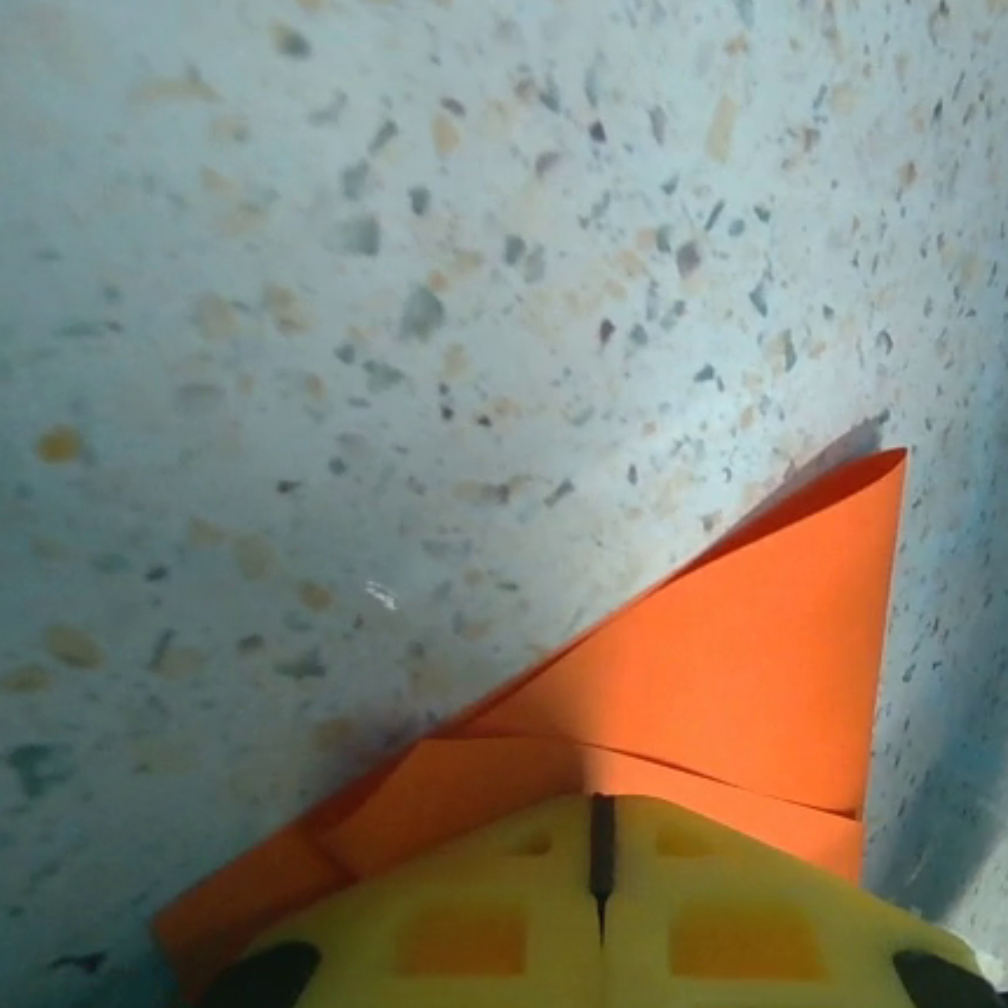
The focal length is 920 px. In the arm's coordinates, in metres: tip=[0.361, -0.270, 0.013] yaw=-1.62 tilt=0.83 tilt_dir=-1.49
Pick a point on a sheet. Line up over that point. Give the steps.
Sheet: pixel (744, 678)
Spot straight below the gripper: (579, 832)
Gap right in the picture ≈ 0.026 m
Gap up in the picture ≈ 0.008 m
Picture right, in the arm's axes = (cos(yaw), sin(yaw)) = (cos(-1.62), sin(-1.62)) = (-0.049, -0.999)
Picture up, in the arm's axes = (-sin(yaw), cos(yaw)) = (0.999, -0.049)
Move = gap right * picture right + gap up * picture up = 0.026 * (-0.049, -0.999) + 0.008 * (0.999, -0.049) = (0.007, -0.026) m
Target = tip + move = (0.361, -0.270) + (0.007, -0.026) = (0.368, -0.296) m
Length of the move = sqrt(0.007^2 + (-0.026)^2) = 0.027 m
Lined up already (within 0.02 m)? 0.027 >= 0.02, so no
